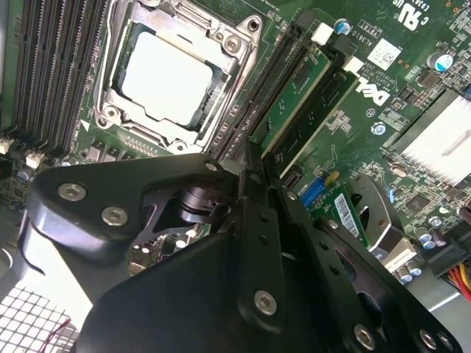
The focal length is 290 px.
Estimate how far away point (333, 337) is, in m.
0.066
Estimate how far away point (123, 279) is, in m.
0.072
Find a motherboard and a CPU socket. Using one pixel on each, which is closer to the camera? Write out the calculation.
Motherboard: at (349, 90), depth ≈ 13.1 cm
CPU socket: at (179, 64), depth ≈ 15.6 cm
Depths: 13.1 < 15.6
Closer to the camera: motherboard
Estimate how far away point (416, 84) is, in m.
0.158
